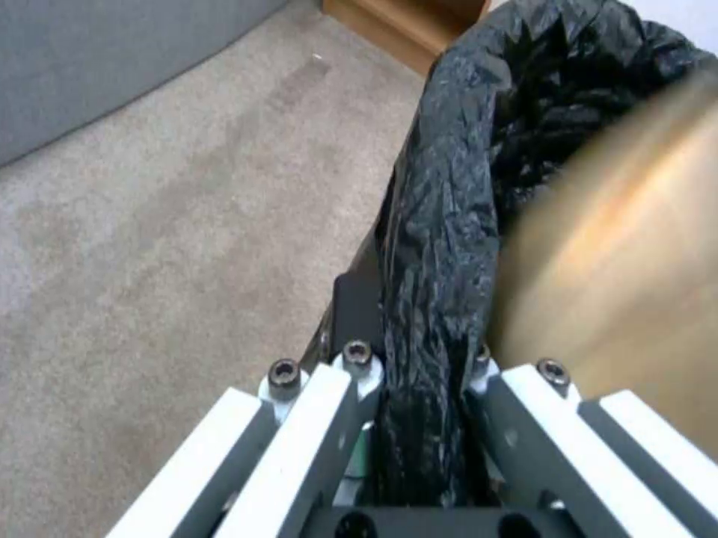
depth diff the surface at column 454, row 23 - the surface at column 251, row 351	61.2 cm.
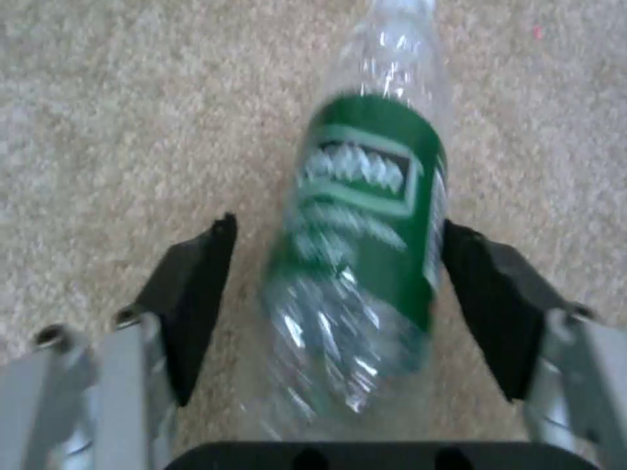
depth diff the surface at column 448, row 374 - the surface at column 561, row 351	7.3 cm.
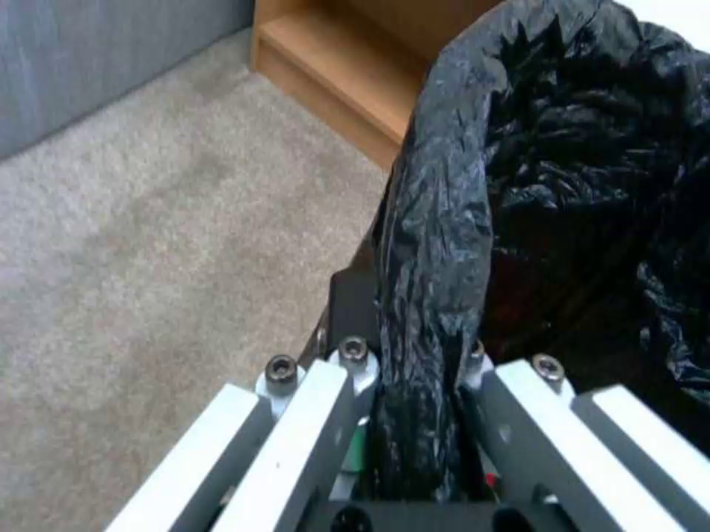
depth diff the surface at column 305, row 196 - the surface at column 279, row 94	-11.0 cm.
